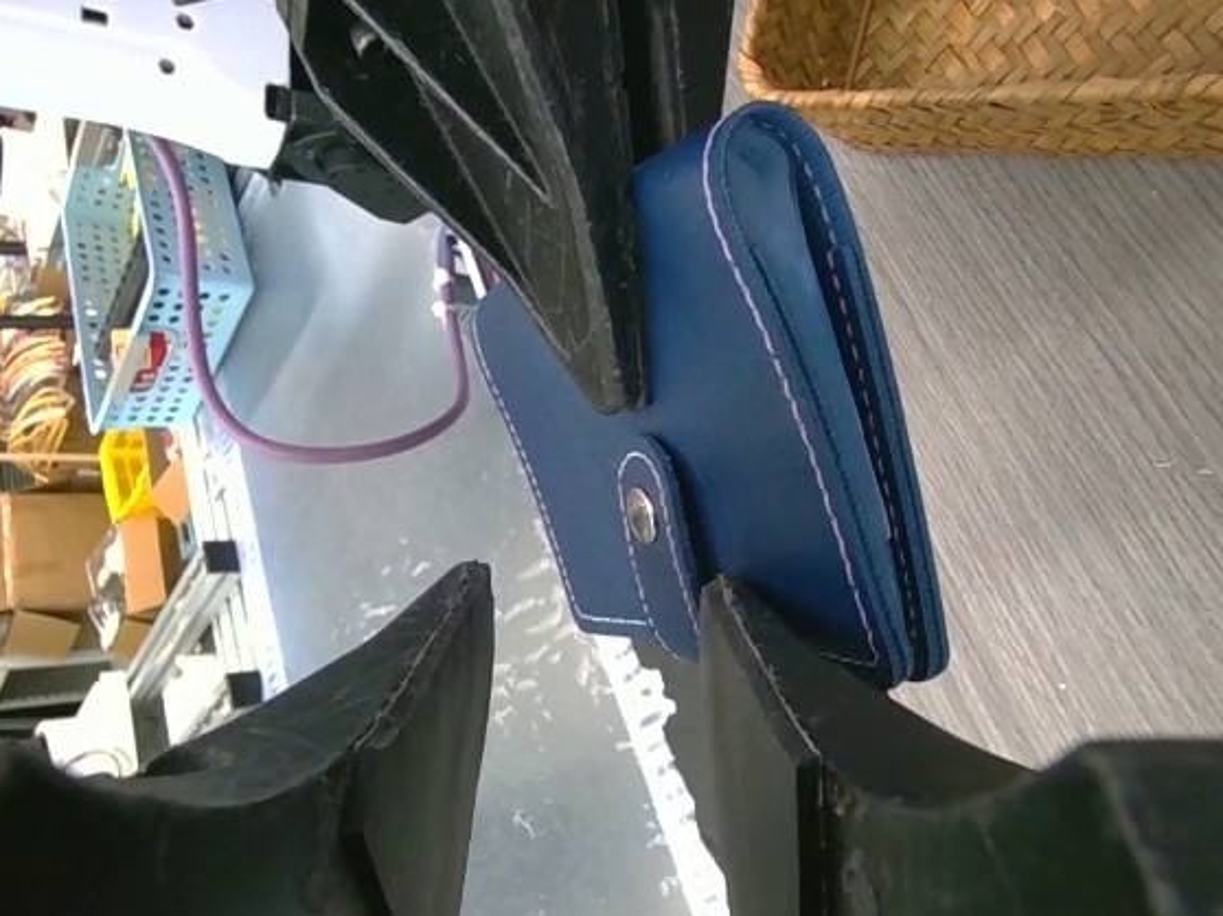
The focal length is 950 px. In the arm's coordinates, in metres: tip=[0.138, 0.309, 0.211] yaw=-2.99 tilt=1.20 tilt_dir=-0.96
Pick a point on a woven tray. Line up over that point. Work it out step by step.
Woven tray: pixel (1024, 49)
Going straight down, the gripper lands at: (1099, 581)
Error right in the picture ≈ -0.012 m
Error up in the picture ≈ 0.169 m
Picture right, in the arm's axes = (cos(yaw), sin(yaw)) = (cos(-2.99), sin(-2.99)) = (-0.989, -0.151)
Picture up, in the arm's axes = (-sin(yaw), cos(yaw)) = (0.151, -0.989)
Move = error right × picture right + error up × picture up = -0.012 × (-0.989, -0.151) + 0.169 × (0.151, -0.989) = (0.037, -0.165) m
New position = tip + move = (0.138, 0.309) + (0.037, -0.165) = (0.175, 0.144) m
Length of the move = √(0.037² + (-0.165)²) = 0.169 m
Lined up before the move (within 0.02 m)? 0.169 ≥ 0.02, so no
